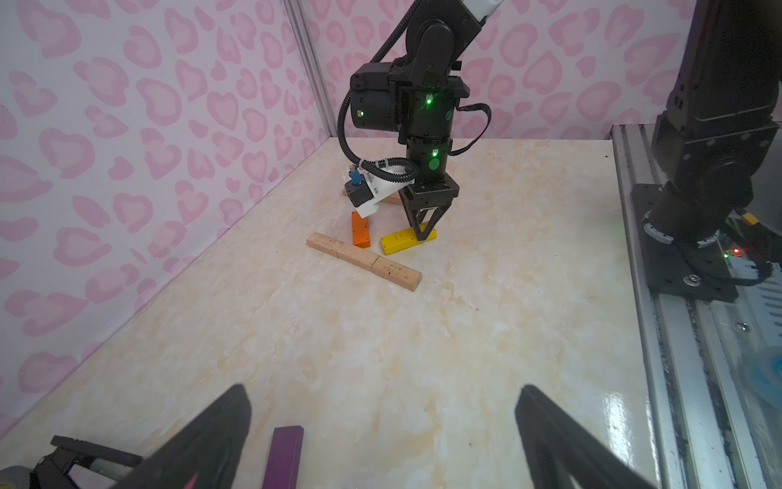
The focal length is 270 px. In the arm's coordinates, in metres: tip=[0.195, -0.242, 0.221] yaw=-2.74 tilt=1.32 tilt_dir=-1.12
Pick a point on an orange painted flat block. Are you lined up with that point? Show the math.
Orange painted flat block: at (361, 229)
Spot straight below the gripper: below the picture
Error right in the picture ≈ -0.081 m
Error up in the picture ≈ 0.344 m
Picture right, in the arm's axes = (cos(yaw), sin(yaw)) = (cos(-2.74), sin(-2.74)) = (-0.920, -0.391)
Picture up, in the arm's axes = (-sin(yaw), cos(yaw)) = (0.391, -0.920)
Move = error right × picture right + error up × picture up = -0.081 × (-0.920, -0.391) + 0.344 × (0.391, -0.920) = (0.209, -0.285) m
Target = tip + move = (0.195, -0.242) + (0.209, -0.285) = (0.404, -0.527) m
Length of the move = √(0.209² + (-0.285)²) = 0.353 m
Lined up (within 0.02 m)? 0.353 ≥ 0.02, so no
